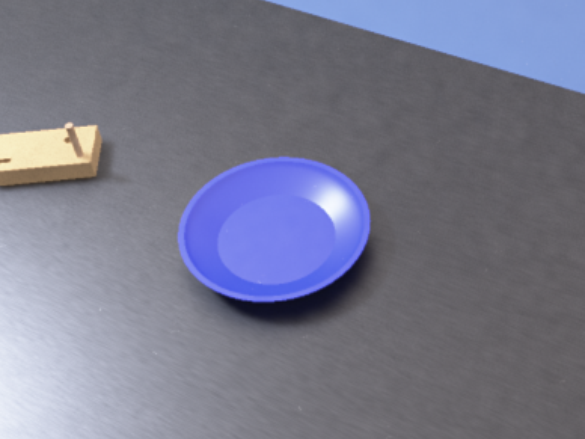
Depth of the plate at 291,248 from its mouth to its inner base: 0.017 m
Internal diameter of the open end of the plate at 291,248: 0.150 m
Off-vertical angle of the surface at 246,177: 53°
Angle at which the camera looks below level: 47°
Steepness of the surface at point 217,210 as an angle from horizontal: 30°
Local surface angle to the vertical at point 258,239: 90°
